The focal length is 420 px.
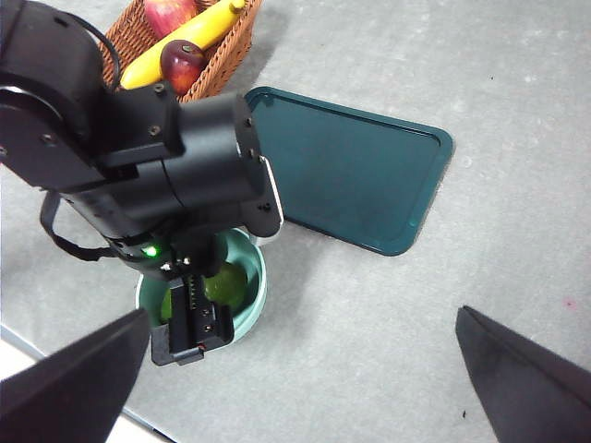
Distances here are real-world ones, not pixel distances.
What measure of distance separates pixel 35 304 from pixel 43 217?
247 millimetres

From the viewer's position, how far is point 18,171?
7.76 inches

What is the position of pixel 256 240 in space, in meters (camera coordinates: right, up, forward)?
(-0.041, -0.018, 0.369)

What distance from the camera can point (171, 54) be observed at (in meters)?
0.509

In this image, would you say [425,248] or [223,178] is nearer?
[223,178]

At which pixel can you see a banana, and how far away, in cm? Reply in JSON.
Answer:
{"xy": [190, 38], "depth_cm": 54.0}

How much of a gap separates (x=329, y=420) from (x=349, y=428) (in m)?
0.018

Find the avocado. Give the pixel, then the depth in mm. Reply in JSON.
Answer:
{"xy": [226, 283], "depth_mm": 370}

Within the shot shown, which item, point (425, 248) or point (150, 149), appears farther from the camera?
point (425, 248)

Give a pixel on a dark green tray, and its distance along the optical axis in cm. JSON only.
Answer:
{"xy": [356, 174], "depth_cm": 46.0}

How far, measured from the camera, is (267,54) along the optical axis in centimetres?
58.5

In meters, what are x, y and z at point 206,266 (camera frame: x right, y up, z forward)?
(-0.071, -0.034, 0.305)

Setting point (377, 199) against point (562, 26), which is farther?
point (562, 26)

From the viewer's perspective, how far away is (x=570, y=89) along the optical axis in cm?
46.7

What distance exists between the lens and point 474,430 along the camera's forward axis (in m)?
0.329

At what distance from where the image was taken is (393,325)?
378mm

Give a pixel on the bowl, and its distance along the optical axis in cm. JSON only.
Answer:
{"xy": [251, 297], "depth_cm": 39.3}

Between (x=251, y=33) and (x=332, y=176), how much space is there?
0.261 meters

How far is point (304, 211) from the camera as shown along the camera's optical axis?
449 millimetres

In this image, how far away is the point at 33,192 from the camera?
1.761ft

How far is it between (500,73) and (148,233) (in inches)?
17.57
